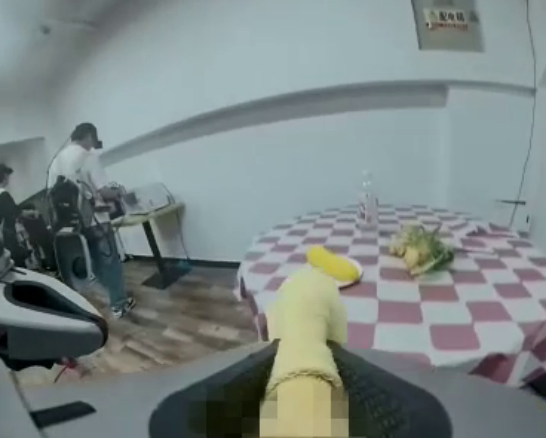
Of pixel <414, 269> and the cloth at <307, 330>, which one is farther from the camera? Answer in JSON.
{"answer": "pixel <414, 269>"}
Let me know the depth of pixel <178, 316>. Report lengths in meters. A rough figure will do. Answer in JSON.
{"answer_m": 1.64}
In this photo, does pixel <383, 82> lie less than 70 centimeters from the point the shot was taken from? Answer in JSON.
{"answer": false}
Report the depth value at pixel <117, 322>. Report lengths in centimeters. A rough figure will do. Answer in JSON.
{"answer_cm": 161}
